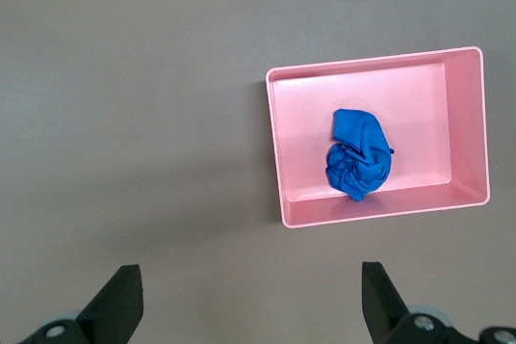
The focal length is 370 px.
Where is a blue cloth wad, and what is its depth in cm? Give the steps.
Pixel: (359, 154)
Edges: (353, 198), (367, 112)
Span in pixels = √((367 - 353)² + (198 - 112)²) = 87 px
True span ≈ 14.6 cm
Distance = focal length · true span / span in pixels = 370 · 14.6 / 87 = 62.1 cm
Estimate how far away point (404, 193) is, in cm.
64.4
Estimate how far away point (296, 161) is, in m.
0.652
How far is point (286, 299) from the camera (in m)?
0.679
